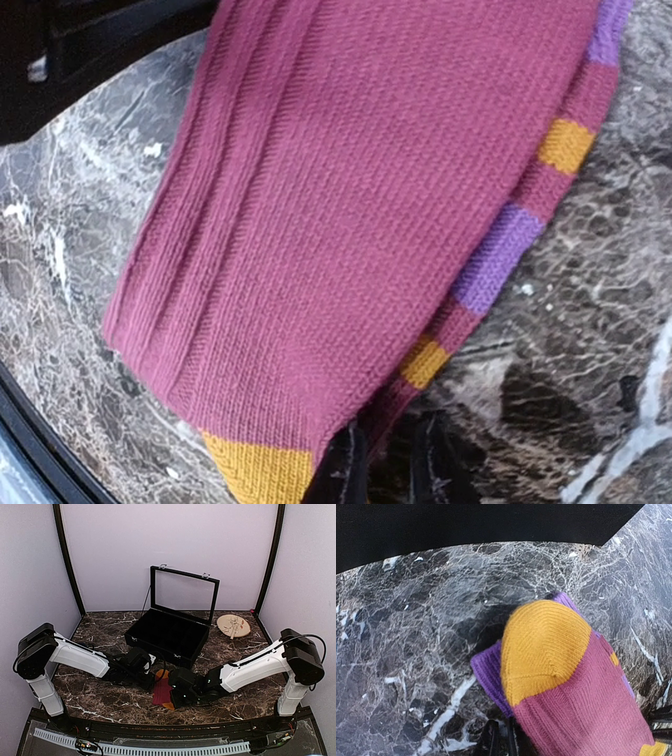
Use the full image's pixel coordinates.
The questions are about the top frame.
how much distance between gripper fingers and the sock at x=360, y=206
Answer:
0.048 meters
